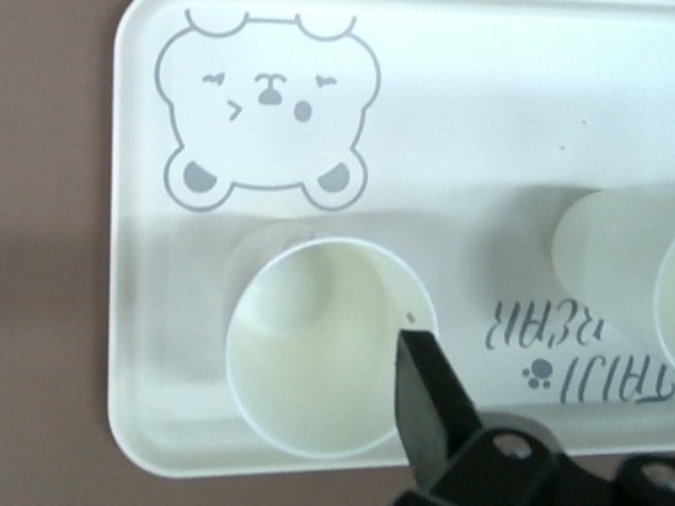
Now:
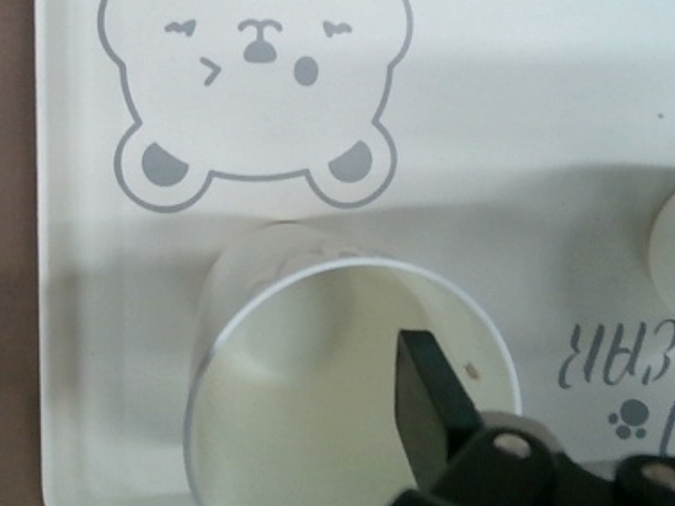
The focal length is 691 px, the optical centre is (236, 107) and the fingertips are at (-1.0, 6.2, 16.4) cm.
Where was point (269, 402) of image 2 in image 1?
[272, 350]
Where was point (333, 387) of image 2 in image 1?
[321, 341]
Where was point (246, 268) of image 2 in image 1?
[258, 250]
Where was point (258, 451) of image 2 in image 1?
[263, 380]
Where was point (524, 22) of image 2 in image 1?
[462, 78]
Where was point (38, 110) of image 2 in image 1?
[114, 136]
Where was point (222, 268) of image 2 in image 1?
[240, 254]
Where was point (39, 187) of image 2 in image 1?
[113, 190]
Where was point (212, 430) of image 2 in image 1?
[231, 372]
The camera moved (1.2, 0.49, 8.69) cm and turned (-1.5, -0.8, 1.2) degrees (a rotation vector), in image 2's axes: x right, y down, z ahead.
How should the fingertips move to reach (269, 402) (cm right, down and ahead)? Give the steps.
Same point in image 1: (272, 350)
Lens distortion: small
With the camera's turn undone = (272, 350) rotated by (1.5, 0.8, -1.2) degrees = (286, 329)
Disparity in y = 329 - 402 = -73 px
Pixels from centre = 329 - 107 = 222 px
Depth = (focal length · move down - pixels from centre · move ahead) / disparity = (691 · 0.49 - 222 · 8.69) / (-73) = (338.59 - 1929.18) / (-73) = -1590.59 / (-73) = 21.8 cm
Right of the camera = (x - centre x) · depth / focal length = (269 - 236) · 21.8 / 691 = 1.0 cm
Down from the camera = (y - centre y) · depth / focal length = (402 - 107) · 21.8 / 691 = 9.3 cm
From the fingertips = (right, down, depth) - fingertips = (1.0, 9.3, 21.8) - (-1.0, 6.2, 16.4) = (2.0, 3.1, 5.4) cm
Between the fingers? no
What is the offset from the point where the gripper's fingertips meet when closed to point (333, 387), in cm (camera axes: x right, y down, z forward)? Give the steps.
Same point in image 1: (321, 341)
Lens distortion: small
With the camera's turn undone = (321, 341) rotated by (1.5, 0.8, -1.2) degrees = (335, 320)
Disparity in y = 320 - 387 = -67 px
Pixels from centre = 320 - 107 = 213 px
Depth = (focal length · move down - pixels from centre · move ahead) / disparity = (691 · 0.49 - 213 · 8.69) / (-67) = (338.59 - 1850.97) / (-67) = -1512.38 / (-67) = 22.6 cm
Right of the camera = (x - centre x) · depth / focal length = (333 - 236) · 22.6 / 691 = 3.2 cm
Down from the camera = (y - centre y) · depth / focal length = (387 - 107) · 22.6 / 691 = 9.2 cm
From the fingertips = (right, down, depth) - fingertips = (3.2, 9.2, 22.6) - (-1.0, 6.2, 16.4) = (4.2, 3.0, 6.2) cm
Between the fingers? no
